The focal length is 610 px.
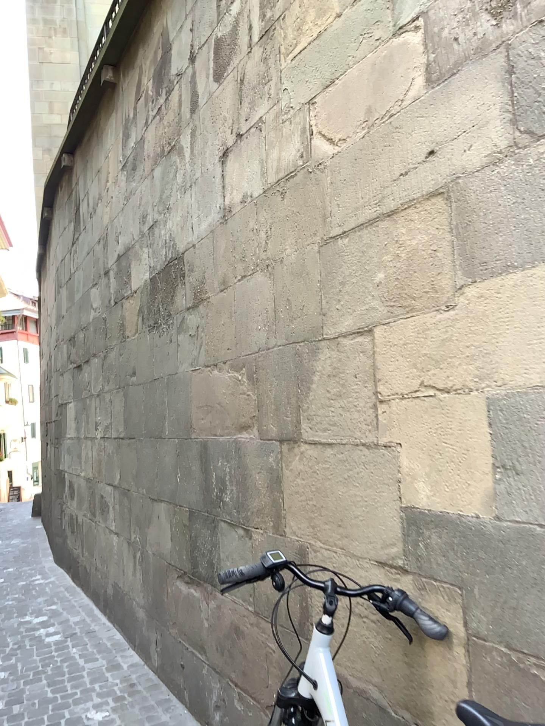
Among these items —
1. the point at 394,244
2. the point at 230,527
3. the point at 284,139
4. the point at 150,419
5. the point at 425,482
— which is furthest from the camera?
the point at 150,419

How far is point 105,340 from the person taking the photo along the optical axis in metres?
4.71

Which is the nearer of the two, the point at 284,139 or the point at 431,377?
the point at 431,377

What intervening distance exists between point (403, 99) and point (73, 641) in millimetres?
4049

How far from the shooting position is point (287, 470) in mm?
2227

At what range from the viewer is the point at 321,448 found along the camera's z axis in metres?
2.04

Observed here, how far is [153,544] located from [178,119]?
7.93ft

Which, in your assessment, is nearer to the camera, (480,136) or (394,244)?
(480,136)

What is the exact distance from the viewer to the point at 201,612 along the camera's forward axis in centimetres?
292

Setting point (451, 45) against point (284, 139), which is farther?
point (284, 139)

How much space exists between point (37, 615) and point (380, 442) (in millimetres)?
4152

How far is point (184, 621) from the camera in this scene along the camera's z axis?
312cm

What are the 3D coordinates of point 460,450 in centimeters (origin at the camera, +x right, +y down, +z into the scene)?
(46, 22, 152)

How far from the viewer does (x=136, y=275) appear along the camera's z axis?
3.91m

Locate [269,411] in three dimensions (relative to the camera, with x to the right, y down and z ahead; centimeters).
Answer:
(-2, 19, 233)

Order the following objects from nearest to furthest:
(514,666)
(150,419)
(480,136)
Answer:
(514,666) < (480,136) < (150,419)

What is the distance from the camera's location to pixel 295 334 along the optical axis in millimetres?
2186

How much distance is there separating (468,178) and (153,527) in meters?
2.81

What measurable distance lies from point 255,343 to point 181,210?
1091 millimetres

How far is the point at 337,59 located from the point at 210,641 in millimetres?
2490

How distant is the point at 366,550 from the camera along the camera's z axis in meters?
1.82

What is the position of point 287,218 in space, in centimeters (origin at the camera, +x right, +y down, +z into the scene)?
(5, -53, 225)

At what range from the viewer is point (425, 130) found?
1.65 m
